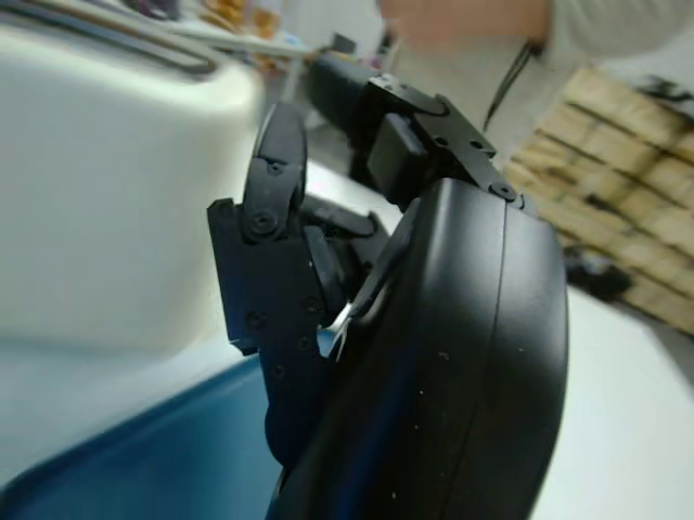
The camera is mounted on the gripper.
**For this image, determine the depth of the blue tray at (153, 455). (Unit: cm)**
~16.4 cm

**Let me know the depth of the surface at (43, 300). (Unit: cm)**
~16.3 cm

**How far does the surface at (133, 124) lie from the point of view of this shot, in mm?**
~115 mm

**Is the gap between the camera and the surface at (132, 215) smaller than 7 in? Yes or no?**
yes

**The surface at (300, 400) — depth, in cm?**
~6.7 cm

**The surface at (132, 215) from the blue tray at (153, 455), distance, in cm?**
~12.2 cm

